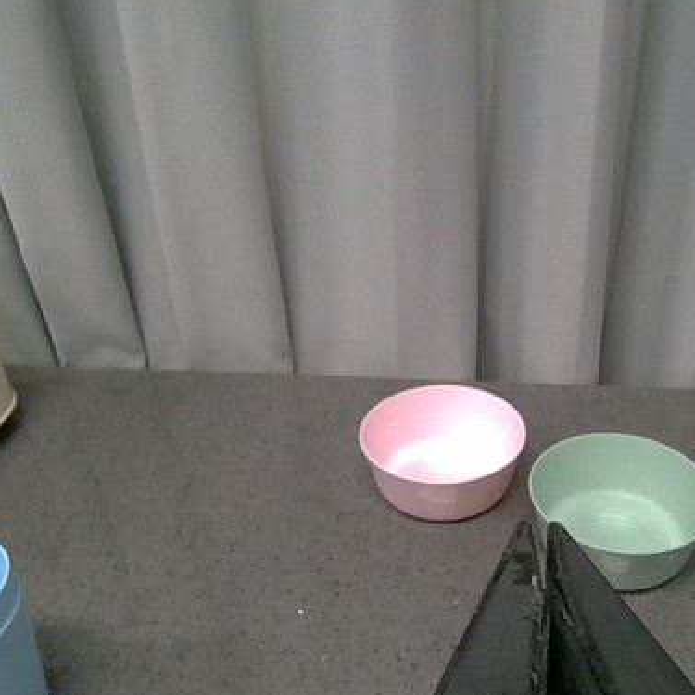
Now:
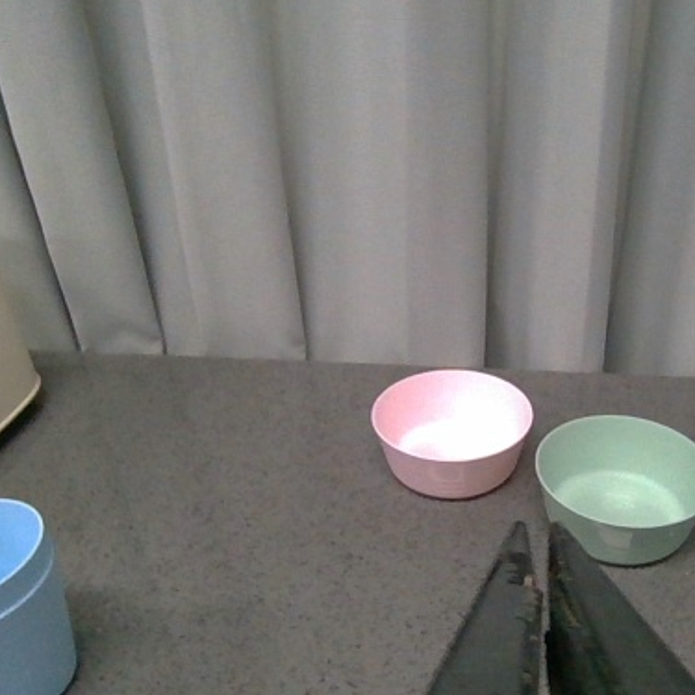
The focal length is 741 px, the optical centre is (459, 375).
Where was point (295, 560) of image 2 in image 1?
[280, 588]
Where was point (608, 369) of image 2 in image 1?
[603, 381]
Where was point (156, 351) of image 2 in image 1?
[138, 365]
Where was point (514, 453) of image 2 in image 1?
[507, 472]
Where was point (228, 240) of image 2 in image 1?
[211, 251]
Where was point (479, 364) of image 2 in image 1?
[470, 377]
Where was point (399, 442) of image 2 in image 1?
[387, 462]
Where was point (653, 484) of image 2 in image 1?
[651, 504]
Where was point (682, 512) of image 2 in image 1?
[682, 536]
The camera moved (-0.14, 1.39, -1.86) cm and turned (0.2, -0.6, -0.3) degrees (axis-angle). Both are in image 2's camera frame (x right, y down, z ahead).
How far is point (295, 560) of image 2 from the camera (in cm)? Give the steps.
Same point in image 1: (280, 588)
Lens distortion: small
With the camera's turn undone = (280, 588) rotated by (-0.2, 0.6, 0.3) degrees = (287, 589)
Disparity in y = 589 - 560 = 29 px
Pixels from centre = 589 - 375 = 214 px
Depth = (focal length * move down - pixels from centre * move ahead) / disparity = (741 * 1.39 - 214 * (-1.86)) / 29 = (1029.99 - (-398.04)) / 29 = 1428.03 / 29 = 49.2 cm
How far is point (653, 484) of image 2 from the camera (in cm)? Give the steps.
Same point in image 1: (651, 504)
Lens distortion: small
With the camera's turn undone = (651, 504) rotated by (-0.2, 0.6, 0.3) degrees = (659, 508)
Disparity in y = 508 - 484 = 24 px
Pixels from centre = 508 - 375 = 133 px
Depth = (focal length * move down - pixels from centre * move ahead) / disparity = (741 * 1.39 - 133 * (-1.86)) / 24 = (1029.99 - (-247.38)) / 24 = 1277.37 / 24 = 53.2 cm
